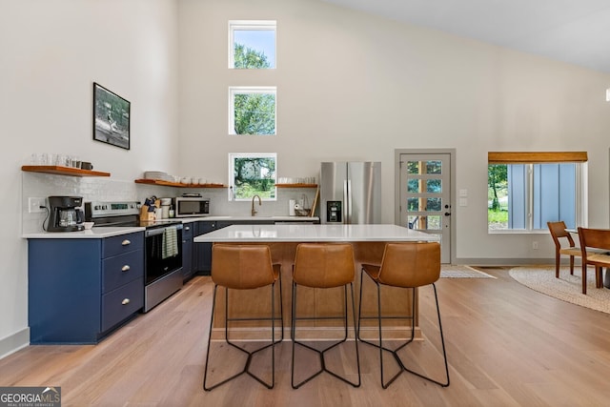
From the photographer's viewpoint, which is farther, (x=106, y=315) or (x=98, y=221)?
(x=98, y=221)

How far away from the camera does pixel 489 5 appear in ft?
13.9

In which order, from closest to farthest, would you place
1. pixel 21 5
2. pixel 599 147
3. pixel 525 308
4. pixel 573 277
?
1. pixel 21 5
2. pixel 525 308
3. pixel 573 277
4. pixel 599 147

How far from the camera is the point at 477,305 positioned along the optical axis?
3201 millimetres

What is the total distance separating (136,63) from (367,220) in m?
4.02

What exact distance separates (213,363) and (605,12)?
252 inches

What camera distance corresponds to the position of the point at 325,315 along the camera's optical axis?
240 centimetres

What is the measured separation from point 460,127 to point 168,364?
18.3 feet

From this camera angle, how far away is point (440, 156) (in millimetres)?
5203

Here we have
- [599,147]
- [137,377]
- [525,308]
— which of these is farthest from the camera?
[599,147]

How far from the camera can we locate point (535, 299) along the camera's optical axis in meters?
3.35

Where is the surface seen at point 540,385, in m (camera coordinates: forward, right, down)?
(1.79, 1.49, 1.15)

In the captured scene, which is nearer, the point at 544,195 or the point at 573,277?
the point at 573,277

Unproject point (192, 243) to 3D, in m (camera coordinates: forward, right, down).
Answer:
(4.24, -1.69, 0.60)

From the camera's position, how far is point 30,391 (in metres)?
1.74

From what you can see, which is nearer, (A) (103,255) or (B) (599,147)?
(A) (103,255)

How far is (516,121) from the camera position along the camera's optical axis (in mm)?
5133

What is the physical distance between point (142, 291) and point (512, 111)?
21.0 feet

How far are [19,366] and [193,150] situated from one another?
152 inches

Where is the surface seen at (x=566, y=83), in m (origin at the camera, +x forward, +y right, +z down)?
(5.08, 4.69, -2.15)

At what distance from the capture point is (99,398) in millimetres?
1677

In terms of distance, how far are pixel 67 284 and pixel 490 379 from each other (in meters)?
3.19

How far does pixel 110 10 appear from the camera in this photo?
3.31m
